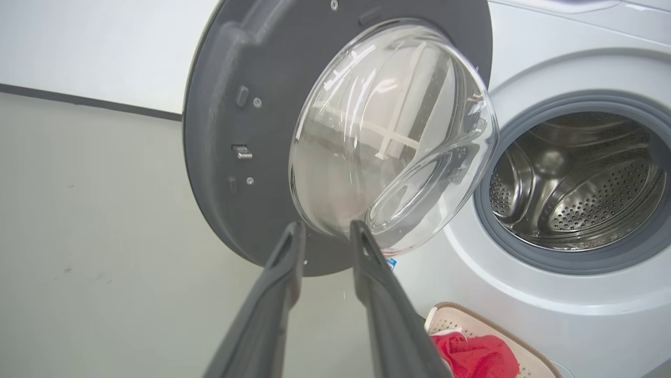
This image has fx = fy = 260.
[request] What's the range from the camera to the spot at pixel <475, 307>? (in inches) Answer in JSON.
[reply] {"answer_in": 24.2}
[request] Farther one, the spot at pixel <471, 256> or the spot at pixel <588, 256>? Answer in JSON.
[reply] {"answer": "spot at pixel <471, 256>"}
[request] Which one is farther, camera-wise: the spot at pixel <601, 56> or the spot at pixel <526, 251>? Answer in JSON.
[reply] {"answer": "spot at pixel <526, 251>"}
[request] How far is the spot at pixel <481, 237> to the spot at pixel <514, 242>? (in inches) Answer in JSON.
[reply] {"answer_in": 2.6}
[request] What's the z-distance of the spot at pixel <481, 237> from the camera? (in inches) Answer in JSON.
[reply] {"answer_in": 22.8}
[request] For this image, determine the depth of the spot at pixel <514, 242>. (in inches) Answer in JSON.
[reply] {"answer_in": 21.4}
